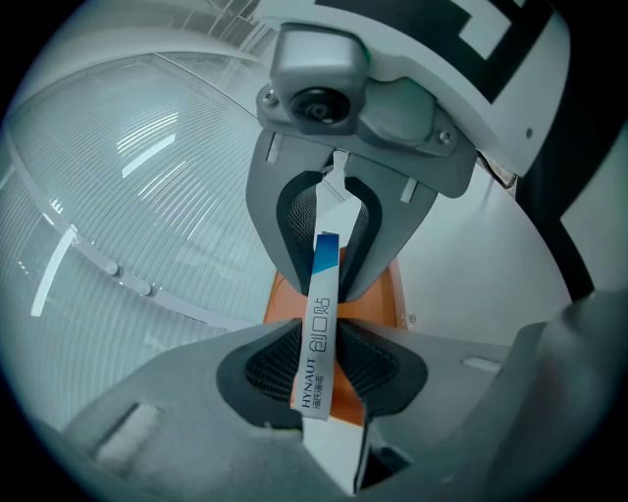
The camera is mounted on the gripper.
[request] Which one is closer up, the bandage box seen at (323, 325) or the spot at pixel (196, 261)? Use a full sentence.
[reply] Between the bandage box seen at (323, 325) and the spot at pixel (196, 261), the one closer to the camera is the bandage box seen at (323, 325).
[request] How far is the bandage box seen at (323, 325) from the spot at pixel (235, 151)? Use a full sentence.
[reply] The estimated distance from the spot at pixel (235, 151) to the bandage box seen at (323, 325) is 819 mm.
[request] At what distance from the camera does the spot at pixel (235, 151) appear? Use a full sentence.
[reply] The estimated depth of the spot at pixel (235, 151) from the camera is 586 mm.
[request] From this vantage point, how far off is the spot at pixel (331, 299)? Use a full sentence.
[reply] Relative to the camera, the spot at pixel (331, 299) sits at a depth of 82 mm.
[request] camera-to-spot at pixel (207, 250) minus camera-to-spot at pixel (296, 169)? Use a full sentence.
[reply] Depth-wise, the spot at pixel (207, 250) exceeds the spot at pixel (296, 169) by 306 mm.
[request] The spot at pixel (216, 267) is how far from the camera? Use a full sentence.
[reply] The estimated depth of the spot at pixel (216, 267) from the camera is 390 mm.
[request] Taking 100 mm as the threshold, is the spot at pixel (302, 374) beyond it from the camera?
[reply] Nope
